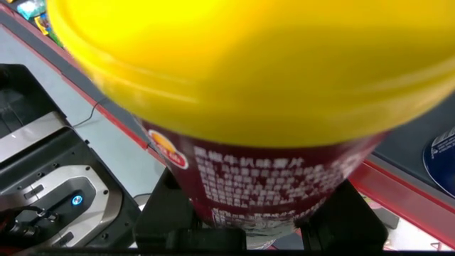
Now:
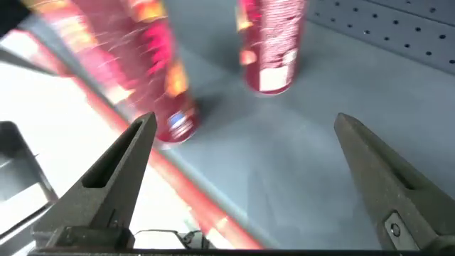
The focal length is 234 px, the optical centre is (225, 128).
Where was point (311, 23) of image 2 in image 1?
out of view
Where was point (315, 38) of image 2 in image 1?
out of view
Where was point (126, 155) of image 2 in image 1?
on the gripper
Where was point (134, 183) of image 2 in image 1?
on the gripper
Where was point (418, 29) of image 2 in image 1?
out of view
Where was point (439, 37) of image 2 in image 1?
out of view
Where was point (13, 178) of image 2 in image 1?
[32, 108]
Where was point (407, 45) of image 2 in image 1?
out of view
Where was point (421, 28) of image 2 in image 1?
out of view
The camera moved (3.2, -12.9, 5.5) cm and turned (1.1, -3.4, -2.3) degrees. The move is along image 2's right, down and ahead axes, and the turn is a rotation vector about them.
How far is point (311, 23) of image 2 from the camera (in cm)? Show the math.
Match in image 1: out of view, so can't triangulate
Depth by eye: about 34.5 cm
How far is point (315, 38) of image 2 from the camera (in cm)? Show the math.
Match in image 1: out of view, so can't triangulate
Depth by eye: about 32.8 cm
